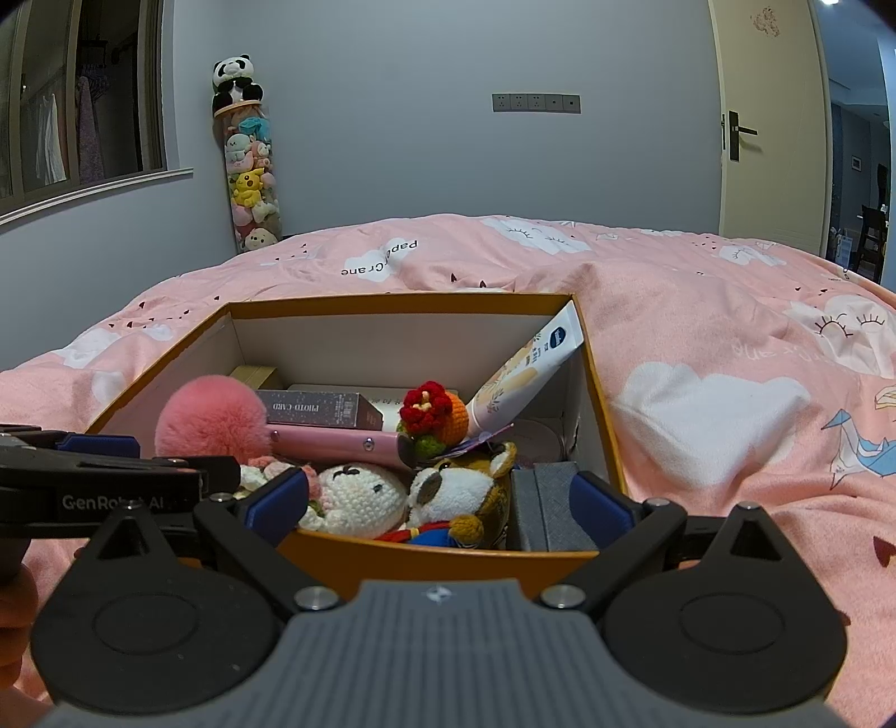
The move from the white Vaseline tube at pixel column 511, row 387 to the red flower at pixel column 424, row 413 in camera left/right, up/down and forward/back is 5.7 cm to the left, 1.5 cm down and 1.8 cm back.
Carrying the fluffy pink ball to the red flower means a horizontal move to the right in the frame.
